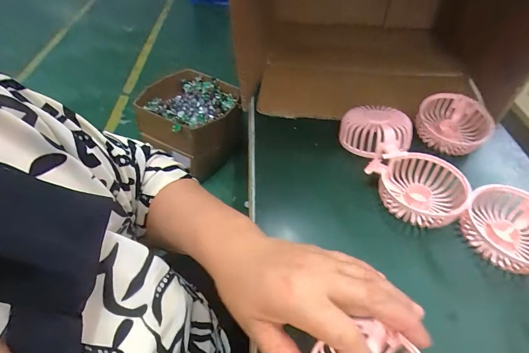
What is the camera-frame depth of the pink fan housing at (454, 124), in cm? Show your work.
Edges: (414, 124), (494, 124)
Actual size parallel to the image plane ≈ 10.9 cm
Size in pixels = 494 - 414 = 80 px
Focal length ≈ 300 px
Depth = focal length × actual size / size in pixels = 300 × 10.9 / 80 = 40.9 cm
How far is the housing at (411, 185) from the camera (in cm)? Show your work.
Edges: (378, 190), (471, 190)
Actual size parallel to the image plane ≈ 10.4 cm
Size in pixels = 471 - 378 = 93 px
Depth = focal length × actual size / size in pixels = 300 × 10.4 / 93 = 33.5 cm
